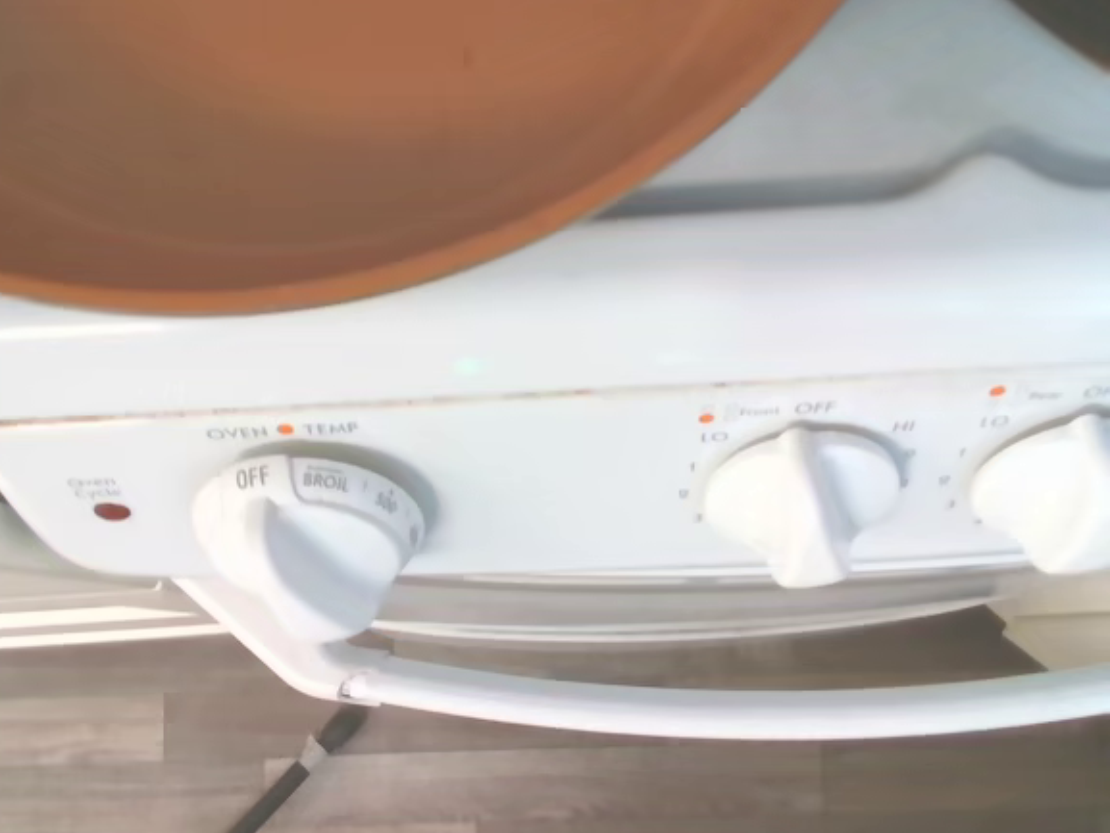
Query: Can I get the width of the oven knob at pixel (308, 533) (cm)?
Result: 5.5
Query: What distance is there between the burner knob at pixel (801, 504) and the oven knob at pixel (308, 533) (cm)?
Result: 12.3
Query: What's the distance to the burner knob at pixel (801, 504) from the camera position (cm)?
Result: 28.4
